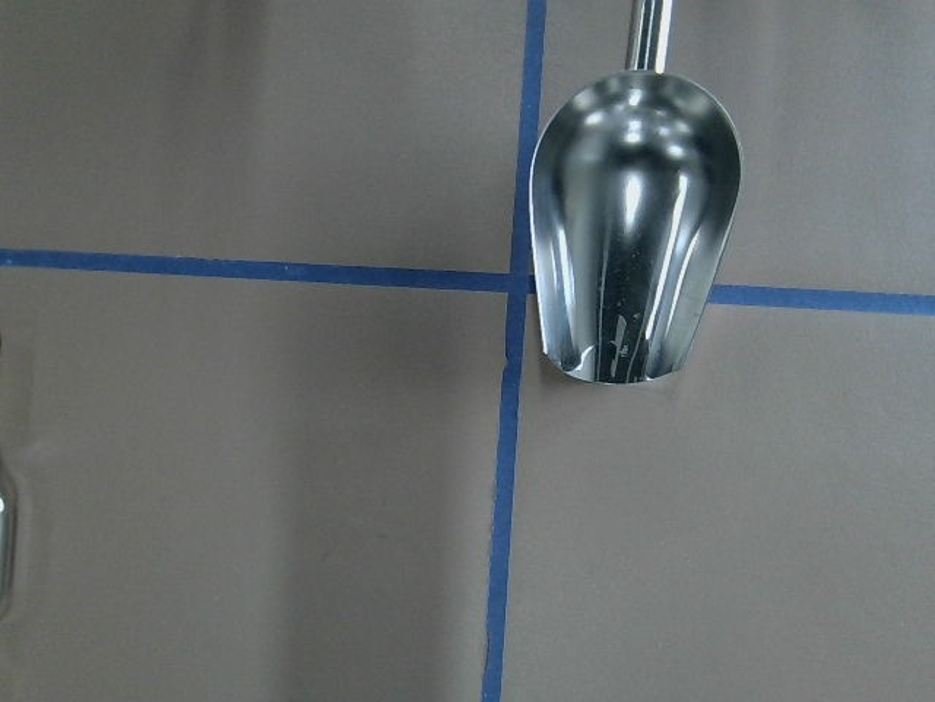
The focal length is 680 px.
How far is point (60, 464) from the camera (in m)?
0.38
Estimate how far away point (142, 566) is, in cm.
37.1
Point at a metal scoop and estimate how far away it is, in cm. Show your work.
Location: (634, 183)
Edge pixels: (531, 191), (737, 191)
Size in pixels = 737 - 531 = 206 px
Actual size ≈ 9.5 cm
Distance from the camera = focal length · actual size / size in pixels = 680 · 9.5 / 206 = 31.4 cm
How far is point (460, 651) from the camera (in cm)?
35.5
